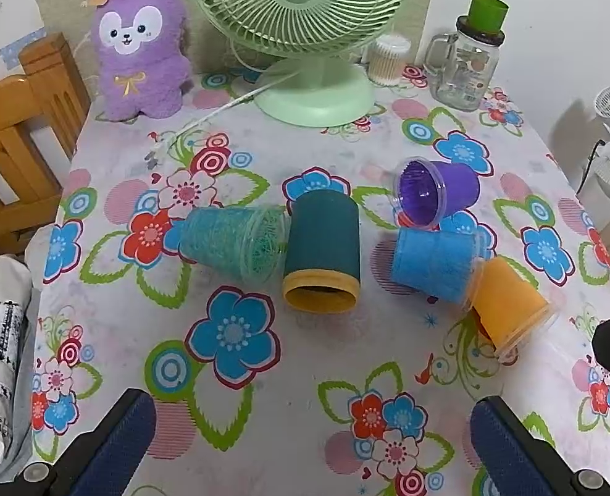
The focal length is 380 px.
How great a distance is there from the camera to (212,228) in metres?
0.326

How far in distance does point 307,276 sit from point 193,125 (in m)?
0.303

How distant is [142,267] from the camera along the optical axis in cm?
36.7

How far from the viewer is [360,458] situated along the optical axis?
27.7 centimetres

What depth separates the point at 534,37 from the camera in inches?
21.89

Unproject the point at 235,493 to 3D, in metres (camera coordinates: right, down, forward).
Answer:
(-0.058, 0.197, 0.258)

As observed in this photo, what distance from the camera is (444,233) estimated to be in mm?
330

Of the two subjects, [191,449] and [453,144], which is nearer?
[191,449]

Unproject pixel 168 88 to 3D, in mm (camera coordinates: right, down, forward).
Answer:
(-185, -222, 465)

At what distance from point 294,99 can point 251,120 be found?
0.212 feet

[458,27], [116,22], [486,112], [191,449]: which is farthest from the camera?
[486,112]

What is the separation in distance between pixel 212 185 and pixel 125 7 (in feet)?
0.919

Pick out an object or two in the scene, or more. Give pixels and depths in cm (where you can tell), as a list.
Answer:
- orange cup (514, 307): 29.5 cm
- blue cup (437, 264): 31.8 cm
- translucent teal cup (233, 243): 31.4 cm
- dark teal cup (323, 255): 31.6 cm
- purple cup (437, 190)

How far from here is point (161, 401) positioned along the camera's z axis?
0.972ft

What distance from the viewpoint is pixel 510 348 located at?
0.299 m

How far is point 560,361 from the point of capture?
0.323 m

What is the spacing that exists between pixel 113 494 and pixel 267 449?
8.98 inches
